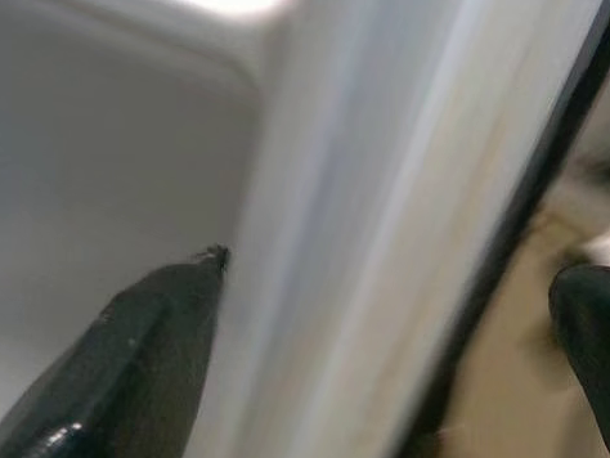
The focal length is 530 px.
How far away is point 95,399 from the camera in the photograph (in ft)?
0.200

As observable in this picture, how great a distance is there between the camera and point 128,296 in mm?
77

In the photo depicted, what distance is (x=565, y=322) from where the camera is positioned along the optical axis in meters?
0.095

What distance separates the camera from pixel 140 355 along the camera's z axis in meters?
0.067

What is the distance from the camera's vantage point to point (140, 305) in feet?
0.243

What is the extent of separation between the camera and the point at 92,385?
0.199 ft

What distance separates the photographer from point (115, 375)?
0.064 m
